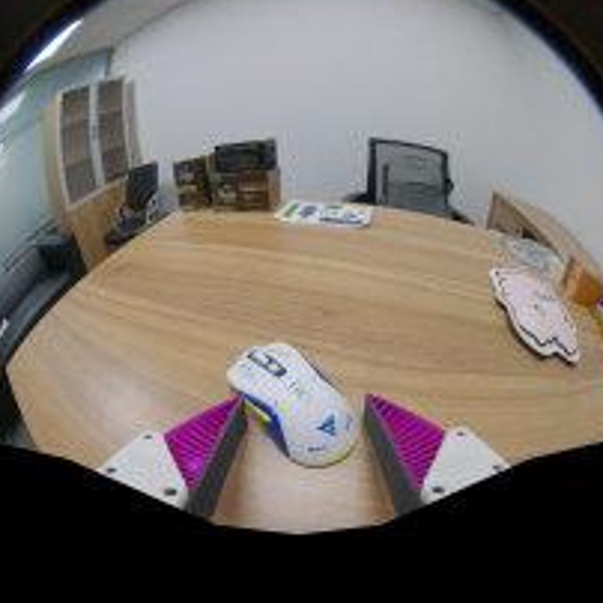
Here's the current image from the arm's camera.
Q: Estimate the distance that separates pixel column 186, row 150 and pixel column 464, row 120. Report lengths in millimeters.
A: 2040 mm.
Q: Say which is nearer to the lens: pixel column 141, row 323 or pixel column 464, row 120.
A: Pixel column 141, row 323.
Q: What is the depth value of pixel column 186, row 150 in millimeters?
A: 1708 mm.
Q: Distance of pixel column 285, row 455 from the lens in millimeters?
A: 171 mm.
